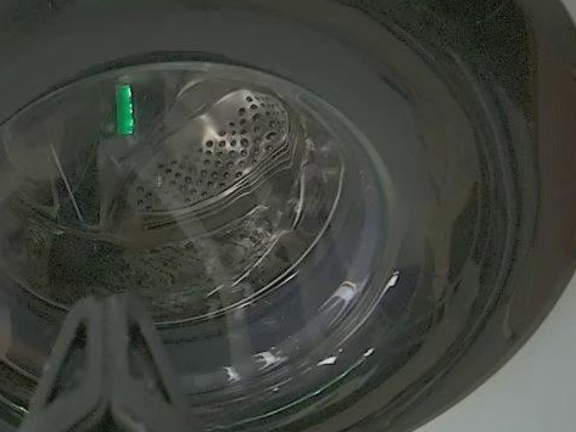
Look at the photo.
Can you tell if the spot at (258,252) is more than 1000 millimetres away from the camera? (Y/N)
N.
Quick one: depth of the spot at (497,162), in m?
The estimated depth of the spot at (497,162) from the camera is 0.404 metres.
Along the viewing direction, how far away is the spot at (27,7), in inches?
The estimated depth of the spot at (27,7) from the camera is 10.9 inches.
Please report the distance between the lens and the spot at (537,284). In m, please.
The spot at (537,284) has a depth from the camera of 0.463 metres.
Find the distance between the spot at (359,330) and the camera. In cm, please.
The spot at (359,330) sits 49.2 centimetres from the camera.
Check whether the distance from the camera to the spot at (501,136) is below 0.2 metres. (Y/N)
N.
